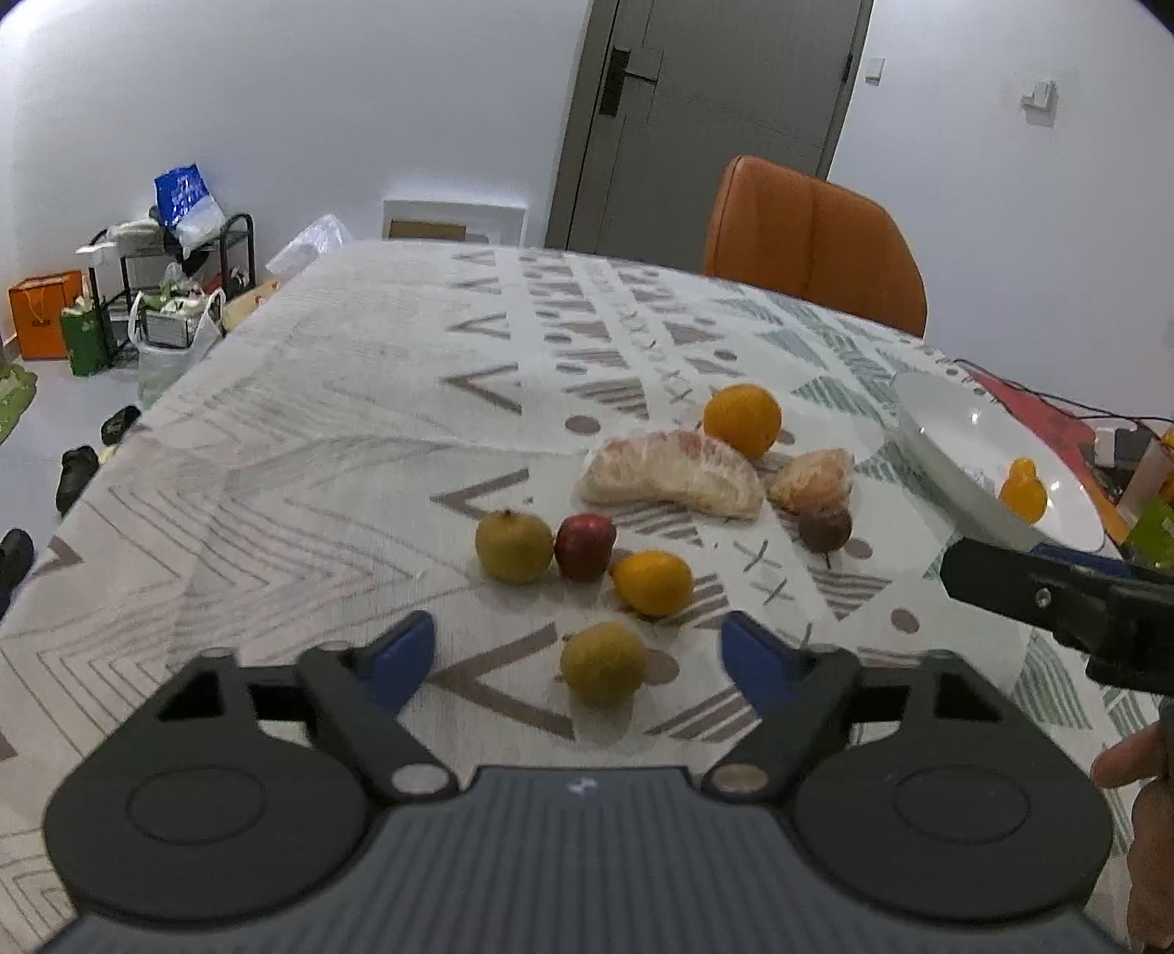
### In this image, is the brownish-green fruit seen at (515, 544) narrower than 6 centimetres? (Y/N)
Y.

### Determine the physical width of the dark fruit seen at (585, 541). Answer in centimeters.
2

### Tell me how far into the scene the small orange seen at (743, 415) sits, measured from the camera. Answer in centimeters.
27

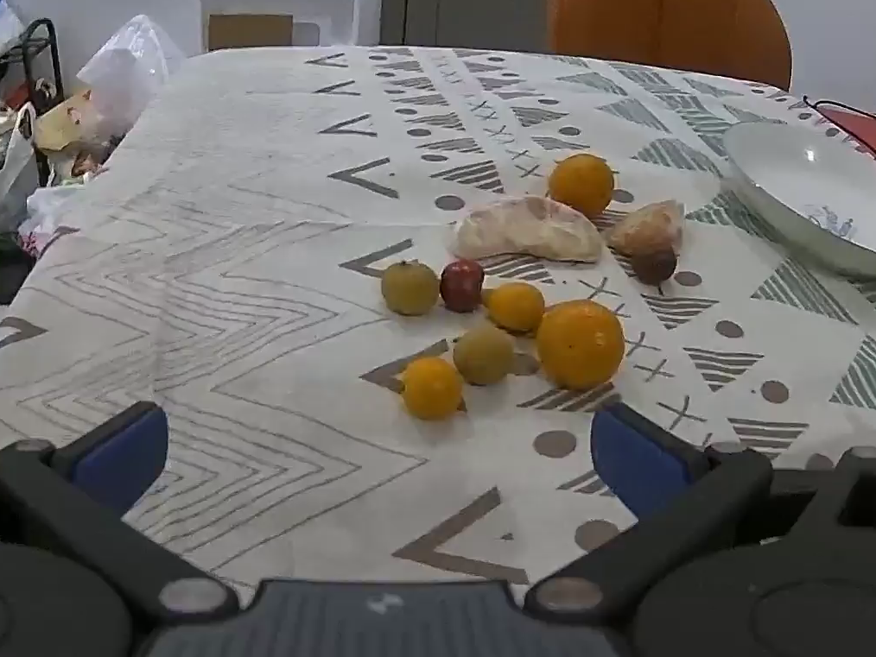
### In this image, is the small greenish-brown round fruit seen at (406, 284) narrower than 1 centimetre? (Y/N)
N.

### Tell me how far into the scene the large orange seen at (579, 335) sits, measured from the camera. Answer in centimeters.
27

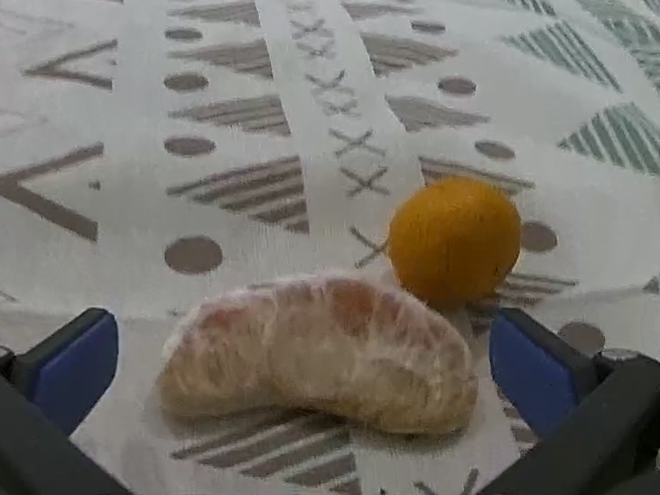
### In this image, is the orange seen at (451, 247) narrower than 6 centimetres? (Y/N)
Y.

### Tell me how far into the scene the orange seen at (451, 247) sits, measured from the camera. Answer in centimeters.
20

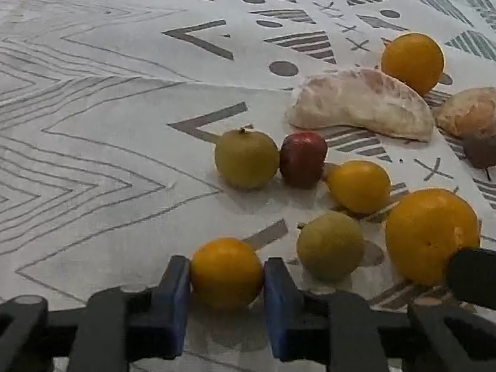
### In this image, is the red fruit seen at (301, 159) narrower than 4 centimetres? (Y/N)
Y.

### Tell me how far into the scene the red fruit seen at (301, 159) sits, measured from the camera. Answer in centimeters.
21

